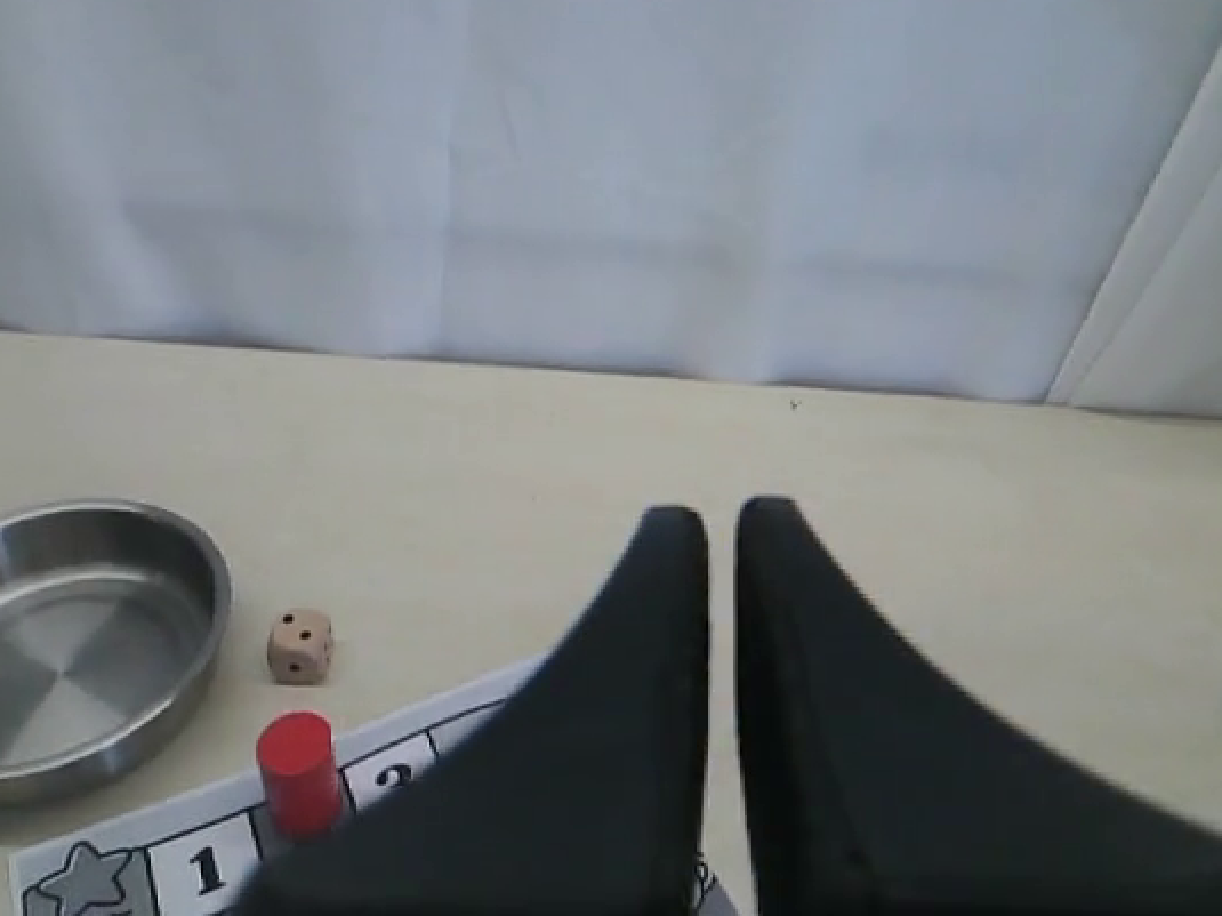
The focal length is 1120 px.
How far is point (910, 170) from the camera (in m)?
0.777
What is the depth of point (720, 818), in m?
0.583
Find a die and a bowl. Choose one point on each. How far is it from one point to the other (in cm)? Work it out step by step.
Die: pixel (300, 640), depth ~ 61.3 cm
Bowl: pixel (87, 606), depth ~ 65.1 cm
Offset in the image plane ~ 13.4 cm
Depth offset = 65.1 - 61.3 = 3.8 cm
Straight-line distance = sqrt(offset in the image plane**2 + depth offset**2) = sqrt(13.4**2 + 3.8**2) = 13.9 cm
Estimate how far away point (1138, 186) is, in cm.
78.3
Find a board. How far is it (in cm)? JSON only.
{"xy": [179, 857], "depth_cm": 54.1}
